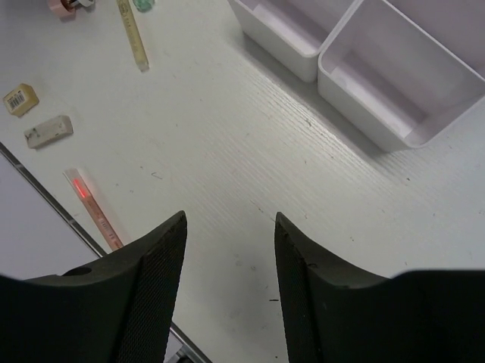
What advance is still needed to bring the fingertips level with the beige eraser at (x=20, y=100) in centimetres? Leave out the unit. 20.0
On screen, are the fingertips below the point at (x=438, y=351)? no
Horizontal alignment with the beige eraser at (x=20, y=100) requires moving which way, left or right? left
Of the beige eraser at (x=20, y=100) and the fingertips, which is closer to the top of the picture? the beige eraser at (x=20, y=100)
